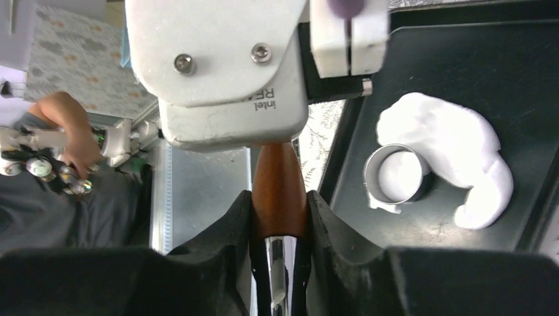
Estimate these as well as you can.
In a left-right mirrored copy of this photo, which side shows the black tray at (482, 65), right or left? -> left
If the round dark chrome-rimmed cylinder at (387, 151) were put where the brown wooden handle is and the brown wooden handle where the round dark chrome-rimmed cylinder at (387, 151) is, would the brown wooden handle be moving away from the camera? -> yes
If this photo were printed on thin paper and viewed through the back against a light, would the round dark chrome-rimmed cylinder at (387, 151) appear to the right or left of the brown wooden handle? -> left
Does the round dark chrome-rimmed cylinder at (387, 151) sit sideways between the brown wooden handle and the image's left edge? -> no
